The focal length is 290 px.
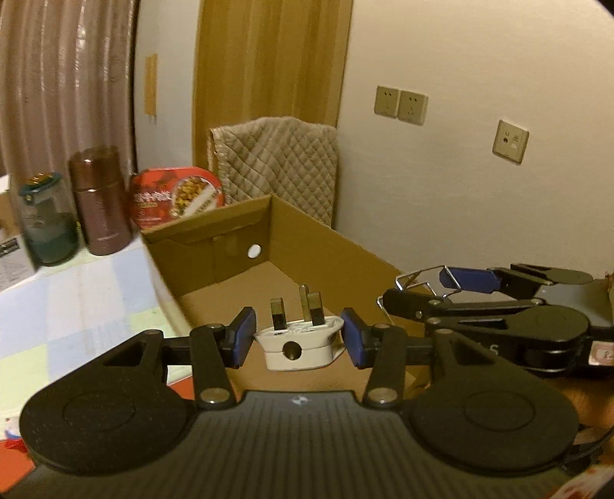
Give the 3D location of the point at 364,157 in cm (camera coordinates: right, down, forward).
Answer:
(21.1, -27.9, 87.9)

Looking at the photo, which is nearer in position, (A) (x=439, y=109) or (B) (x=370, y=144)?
(A) (x=439, y=109)

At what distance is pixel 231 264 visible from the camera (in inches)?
17.67

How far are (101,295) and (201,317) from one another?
0.185 m

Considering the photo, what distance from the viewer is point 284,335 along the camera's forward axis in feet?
0.423

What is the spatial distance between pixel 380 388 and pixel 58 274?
0.581 m

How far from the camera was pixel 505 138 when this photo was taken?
1.752 ft

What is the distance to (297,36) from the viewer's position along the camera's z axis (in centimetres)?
63.9

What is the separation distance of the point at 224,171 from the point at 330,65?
48.8 centimetres

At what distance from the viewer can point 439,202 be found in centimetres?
73.7

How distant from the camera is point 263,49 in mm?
602

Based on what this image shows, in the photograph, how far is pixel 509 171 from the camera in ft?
1.823

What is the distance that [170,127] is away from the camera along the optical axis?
71.9 centimetres

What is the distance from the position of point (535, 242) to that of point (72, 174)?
1.029m

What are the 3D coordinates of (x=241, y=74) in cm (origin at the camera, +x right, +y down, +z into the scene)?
(-14.2, -41.6, 60.6)

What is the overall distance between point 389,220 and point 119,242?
0.758m

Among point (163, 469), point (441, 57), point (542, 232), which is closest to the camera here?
point (163, 469)

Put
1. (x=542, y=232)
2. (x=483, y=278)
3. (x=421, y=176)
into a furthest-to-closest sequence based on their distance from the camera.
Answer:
(x=421, y=176) → (x=542, y=232) → (x=483, y=278)

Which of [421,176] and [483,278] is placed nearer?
[483,278]

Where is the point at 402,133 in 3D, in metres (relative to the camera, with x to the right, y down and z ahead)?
(0.301, -0.322, 0.753)

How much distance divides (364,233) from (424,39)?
26.35 inches

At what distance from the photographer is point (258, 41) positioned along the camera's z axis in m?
0.581
